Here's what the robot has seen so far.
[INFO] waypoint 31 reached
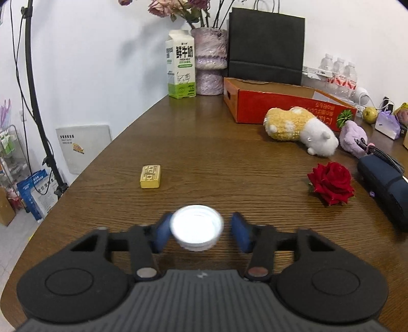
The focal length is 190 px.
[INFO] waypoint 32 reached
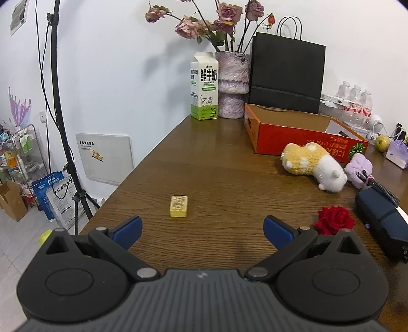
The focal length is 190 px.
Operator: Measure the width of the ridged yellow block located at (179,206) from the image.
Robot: 0.023 meters
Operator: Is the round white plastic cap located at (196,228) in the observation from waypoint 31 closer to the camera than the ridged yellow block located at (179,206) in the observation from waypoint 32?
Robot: yes
